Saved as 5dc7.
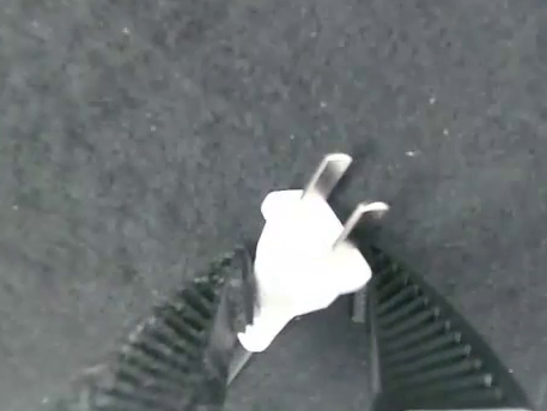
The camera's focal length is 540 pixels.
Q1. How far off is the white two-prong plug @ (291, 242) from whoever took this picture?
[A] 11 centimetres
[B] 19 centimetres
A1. [A] 11 centimetres

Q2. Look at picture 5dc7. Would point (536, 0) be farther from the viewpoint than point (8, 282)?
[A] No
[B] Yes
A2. [A] No

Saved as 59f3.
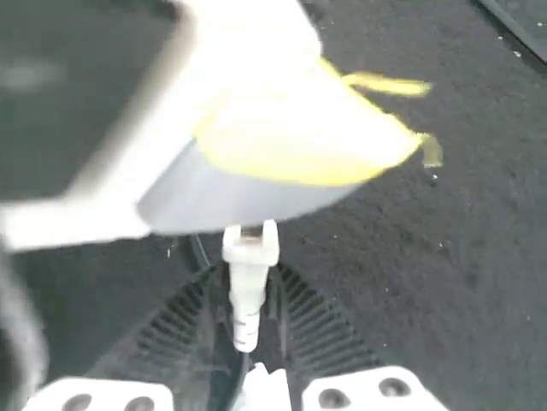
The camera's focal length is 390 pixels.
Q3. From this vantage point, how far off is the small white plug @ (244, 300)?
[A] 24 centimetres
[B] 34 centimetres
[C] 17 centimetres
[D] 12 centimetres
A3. [D] 12 centimetres

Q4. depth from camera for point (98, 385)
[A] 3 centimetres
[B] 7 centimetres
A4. [B] 7 centimetres

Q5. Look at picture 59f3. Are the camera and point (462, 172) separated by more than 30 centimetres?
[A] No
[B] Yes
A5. [A] No

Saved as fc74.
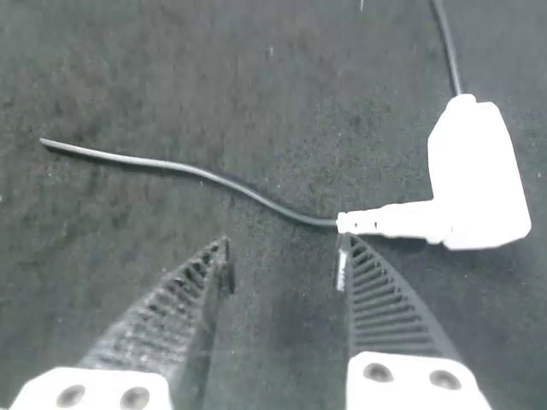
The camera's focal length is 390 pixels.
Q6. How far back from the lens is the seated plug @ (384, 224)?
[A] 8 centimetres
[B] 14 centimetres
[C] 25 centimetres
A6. [B] 14 centimetres

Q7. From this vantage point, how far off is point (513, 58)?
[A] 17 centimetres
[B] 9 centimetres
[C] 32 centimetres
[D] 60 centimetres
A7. [A] 17 centimetres

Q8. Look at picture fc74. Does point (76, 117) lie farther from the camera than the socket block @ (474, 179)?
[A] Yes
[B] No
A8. [A] Yes

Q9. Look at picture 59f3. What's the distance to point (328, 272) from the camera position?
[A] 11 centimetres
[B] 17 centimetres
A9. [B] 17 centimetres

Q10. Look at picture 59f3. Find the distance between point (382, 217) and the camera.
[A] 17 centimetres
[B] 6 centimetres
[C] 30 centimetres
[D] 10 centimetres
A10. [A] 17 centimetres

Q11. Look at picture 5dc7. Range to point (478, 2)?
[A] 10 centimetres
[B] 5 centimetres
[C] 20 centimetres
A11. [A] 10 centimetres

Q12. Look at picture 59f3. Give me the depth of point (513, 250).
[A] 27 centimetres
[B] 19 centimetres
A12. [B] 19 centimetres

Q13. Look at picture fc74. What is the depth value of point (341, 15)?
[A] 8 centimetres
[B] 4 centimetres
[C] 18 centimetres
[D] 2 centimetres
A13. [C] 18 centimetres

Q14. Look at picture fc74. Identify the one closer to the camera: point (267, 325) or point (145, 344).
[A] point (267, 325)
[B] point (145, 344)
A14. [B] point (145, 344)

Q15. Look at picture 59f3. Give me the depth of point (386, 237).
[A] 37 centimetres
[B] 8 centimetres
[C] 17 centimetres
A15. [C] 17 centimetres

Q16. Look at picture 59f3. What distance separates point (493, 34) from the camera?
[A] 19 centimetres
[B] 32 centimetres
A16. [A] 19 centimetres

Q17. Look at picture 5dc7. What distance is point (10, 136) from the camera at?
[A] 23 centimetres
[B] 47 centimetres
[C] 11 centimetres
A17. [C] 11 centimetres

